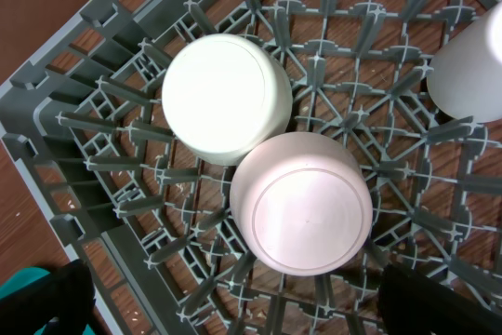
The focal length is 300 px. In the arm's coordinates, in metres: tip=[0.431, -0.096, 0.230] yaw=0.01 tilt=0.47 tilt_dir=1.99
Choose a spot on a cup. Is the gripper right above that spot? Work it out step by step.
Cup: pixel (300, 204)
Where the gripper would land: (271, 214)
Offset right in the image ~ 0.021 m
Offset up in the image ~ 0.008 m
Image right, in the arm's axes = (cos(yaw), sin(yaw)) = (cos(0.01), sin(0.01)) = (1.000, 0.010)
Image up, in the arm's axes = (-sin(yaw), cos(yaw)) = (-0.010, 1.000)
Move = offset right * image right + offset up * image up = 0.021 * (1.000, 0.010) + 0.008 * (-0.010, 1.000) = (0.021, 0.008) m
New position = tip + move = (0.431, -0.096) + (0.021, 0.008) = (0.452, -0.088) m
Distance to move = sqrt(0.021**2 + 0.008**2) = 0.022 m
Lined up (within 0.02 m)? 0.022 >= 0.02, so no
